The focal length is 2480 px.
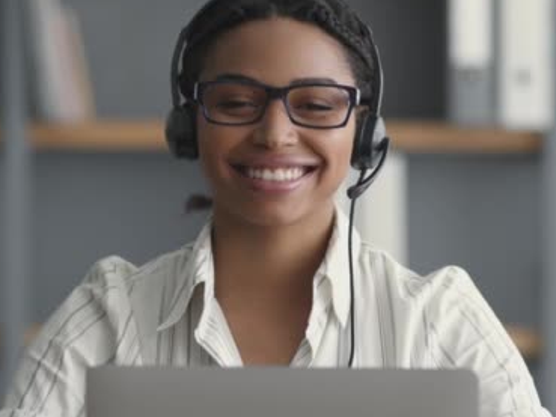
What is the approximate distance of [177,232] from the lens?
5.62 metres

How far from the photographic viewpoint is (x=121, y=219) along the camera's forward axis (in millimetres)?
5624

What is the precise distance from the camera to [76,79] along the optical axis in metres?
5.31

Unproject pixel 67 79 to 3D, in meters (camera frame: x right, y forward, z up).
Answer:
(-0.45, 5.24, 0.27)

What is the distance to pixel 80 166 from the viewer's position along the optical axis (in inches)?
222

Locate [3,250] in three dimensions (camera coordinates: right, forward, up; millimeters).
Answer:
(-585, 5287, -90)

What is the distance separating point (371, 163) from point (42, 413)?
0.49m

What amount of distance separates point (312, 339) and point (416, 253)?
3016mm

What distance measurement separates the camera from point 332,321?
2689 millimetres

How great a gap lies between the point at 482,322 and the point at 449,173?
300 cm

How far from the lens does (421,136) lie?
5196 millimetres

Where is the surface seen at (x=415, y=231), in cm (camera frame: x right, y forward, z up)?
(31, 565, -5)

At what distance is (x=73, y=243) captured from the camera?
5.63 metres

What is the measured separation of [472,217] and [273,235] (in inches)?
116

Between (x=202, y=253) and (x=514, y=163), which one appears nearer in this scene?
(x=202, y=253)

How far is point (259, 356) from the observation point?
2.69m

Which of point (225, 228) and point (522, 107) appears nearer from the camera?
point (225, 228)

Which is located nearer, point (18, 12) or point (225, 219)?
point (225, 219)

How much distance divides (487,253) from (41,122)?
107 cm

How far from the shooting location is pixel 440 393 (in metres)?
1.80

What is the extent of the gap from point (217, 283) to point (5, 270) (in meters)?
2.61
